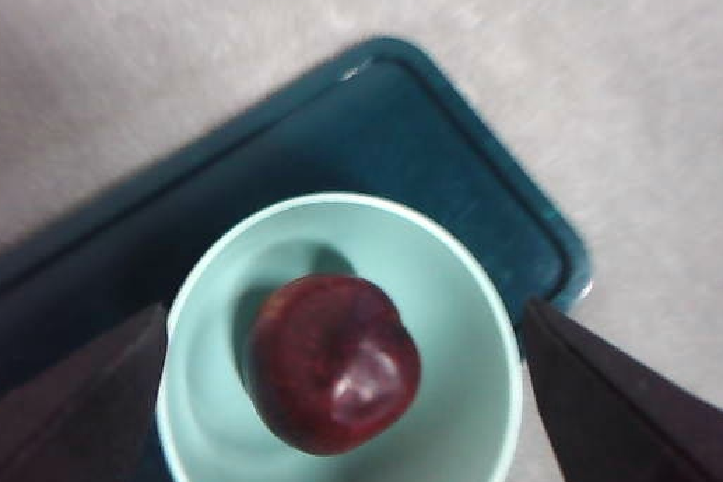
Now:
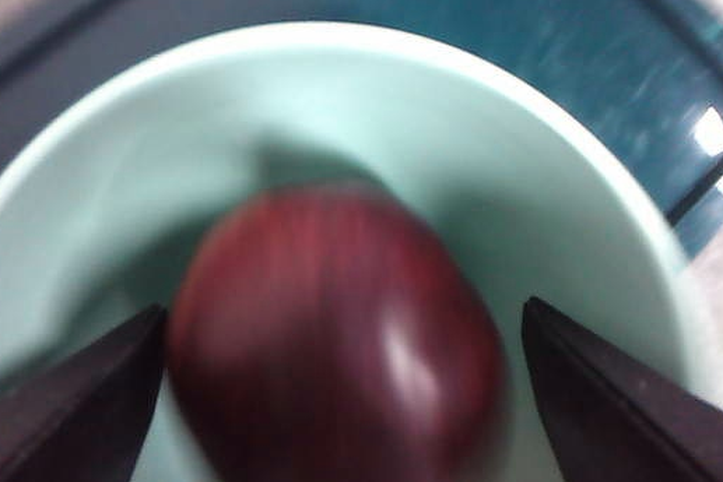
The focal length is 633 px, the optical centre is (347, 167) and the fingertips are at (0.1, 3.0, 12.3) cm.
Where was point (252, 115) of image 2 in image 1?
[309, 235]
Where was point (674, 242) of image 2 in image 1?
[515, 342]
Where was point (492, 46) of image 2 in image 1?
[427, 209]
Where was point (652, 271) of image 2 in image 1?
[502, 358]
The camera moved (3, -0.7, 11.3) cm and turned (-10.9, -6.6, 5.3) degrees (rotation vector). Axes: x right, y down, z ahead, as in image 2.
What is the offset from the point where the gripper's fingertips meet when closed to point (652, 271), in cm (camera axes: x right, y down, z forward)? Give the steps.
Match in image 1: (502, 358)
Lens distortion: small
Corrected for the turn = (502, 358) rotated by (10.9, 6.6, -5.3) degrees = (586, 219)
Parallax in x = 586 - 652 = -66 px
Pixels from centre = 586 - 347 = 239 px
Depth = (focal length * move right - pixels from centre * move ahead) / parallax = (633 * 3 - 239 * 11.3) / (-66) = (1899 - 2700.7) / (-66) = -801.7 / (-66) = 12.1 cm
Right of the camera = (x - centre x) * depth / focal length = (652 - 347) * 12.1 / 633 = 5.8 cm
Down from the camera = (y - centre y) * depth / focal length = (271 - 167) * 12.1 / 633 = 2.0 cm
Offset = (right, down, depth) - fingertips = (5.8, 2.0, 12.1) - (0.1, 3.0, 12.3) = (5.7, -1.0, -0.2) cm
Between the fingers? no
